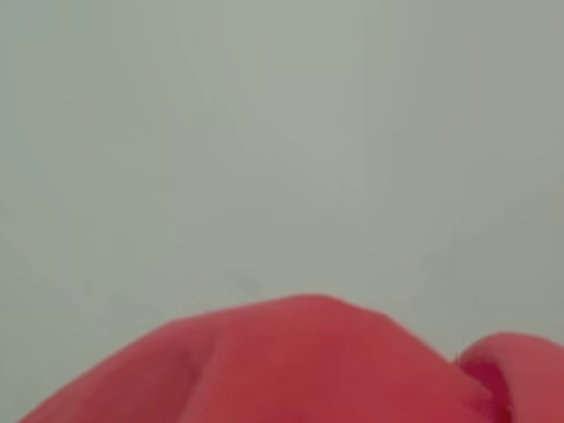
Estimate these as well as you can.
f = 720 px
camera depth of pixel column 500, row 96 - 74.4 cm
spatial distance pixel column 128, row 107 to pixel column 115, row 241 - 13.2 cm
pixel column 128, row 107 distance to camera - 73.4 cm
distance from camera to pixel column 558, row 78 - 74.3 cm
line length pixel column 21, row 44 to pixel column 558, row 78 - 52.5 cm
